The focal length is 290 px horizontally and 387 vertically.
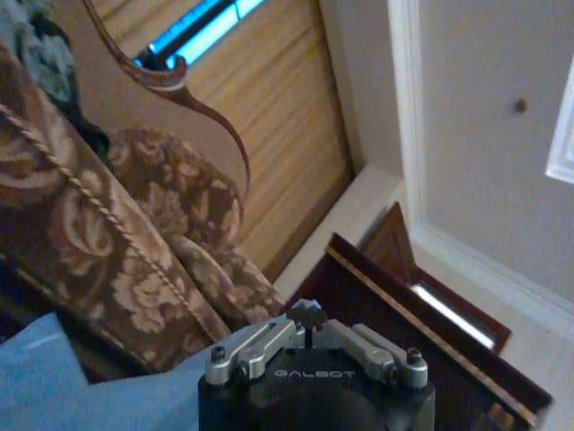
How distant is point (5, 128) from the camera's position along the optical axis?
51.8 cm

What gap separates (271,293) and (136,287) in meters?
0.811

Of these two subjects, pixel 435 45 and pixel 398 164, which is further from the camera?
pixel 398 164

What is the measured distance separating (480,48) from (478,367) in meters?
2.138

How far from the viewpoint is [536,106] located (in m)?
1.967

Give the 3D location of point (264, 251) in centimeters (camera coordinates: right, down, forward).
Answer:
(-29.6, 27.1, 325.3)

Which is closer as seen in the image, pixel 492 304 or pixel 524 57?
pixel 524 57

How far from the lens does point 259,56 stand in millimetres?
2483

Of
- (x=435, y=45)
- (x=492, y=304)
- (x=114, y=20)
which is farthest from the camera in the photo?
(x=492, y=304)

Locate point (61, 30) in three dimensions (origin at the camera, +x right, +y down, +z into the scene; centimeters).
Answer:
(-83.5, -51.6, 105.7)

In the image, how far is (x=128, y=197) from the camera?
2.596 feet

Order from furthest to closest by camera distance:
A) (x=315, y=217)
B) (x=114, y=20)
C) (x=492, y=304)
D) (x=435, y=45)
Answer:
1. (x=315, y=217)
2. (x=492, y=304)
3. (x=435, y=45)
4. (x=114, y=20)

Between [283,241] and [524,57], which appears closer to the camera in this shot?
[524,57]

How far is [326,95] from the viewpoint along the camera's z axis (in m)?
3.121

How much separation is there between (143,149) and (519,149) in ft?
8.384

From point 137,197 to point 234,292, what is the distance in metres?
0.516

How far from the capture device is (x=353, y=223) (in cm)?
292.4

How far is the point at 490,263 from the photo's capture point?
117.45 inches

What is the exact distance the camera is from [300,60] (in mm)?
2767

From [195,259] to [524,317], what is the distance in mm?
3011

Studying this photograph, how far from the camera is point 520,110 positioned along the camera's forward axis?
2.055 meters

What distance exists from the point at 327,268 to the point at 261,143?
7.116 feet

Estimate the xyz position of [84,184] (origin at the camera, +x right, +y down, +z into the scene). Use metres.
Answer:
(-0.446, -0.056, 0.628)
